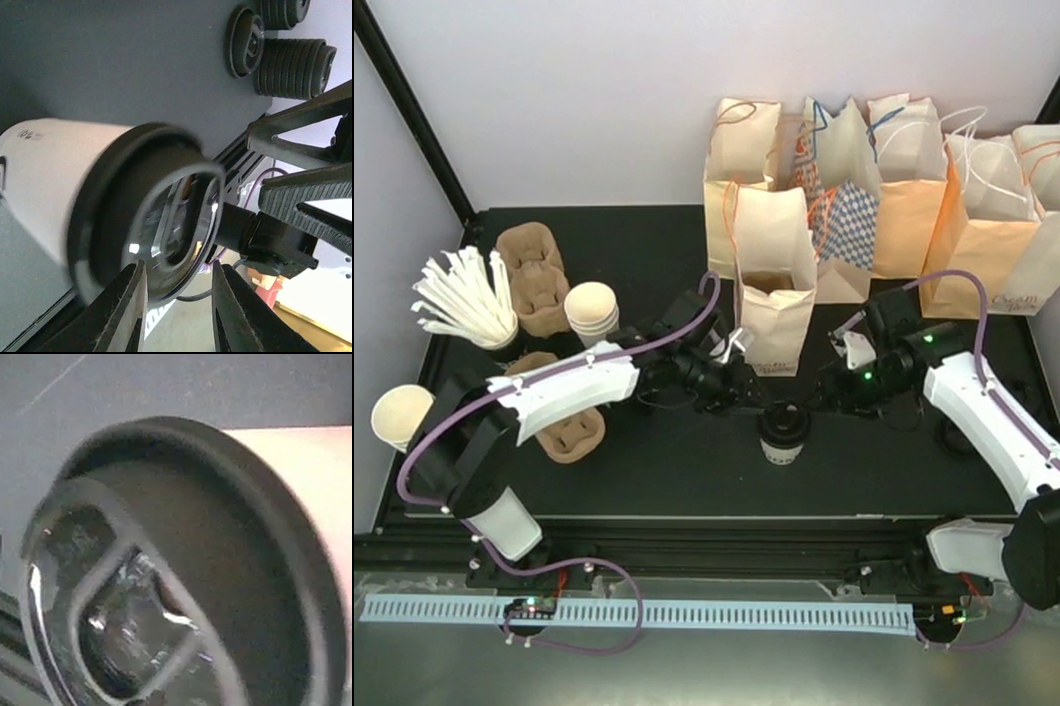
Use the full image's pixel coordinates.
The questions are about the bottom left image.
Euclidean the cup @ column 325, row 541–the surface at column 237, row 590 (cm) = 2
dist the surface at column 315, row 441 to the surface at column 130, row 602 (cm) = 7
excess range of the surface at column 0, row 703 relative to the surface at column 237, row 590 (cm) = 33
range to the surface at column 110, row 689 (cm) = 14
farther from lens, the surface at column 315, row 441 or the cup @ column 325, row 541 = surface at column 315, row 441
depth at the surface at column 329, row 476 (cm) = 14
distance from camera to the surface at column 130, row 602 (cm) = 13
camera-to-surface at column 124, row 446 distance (cm) = 14
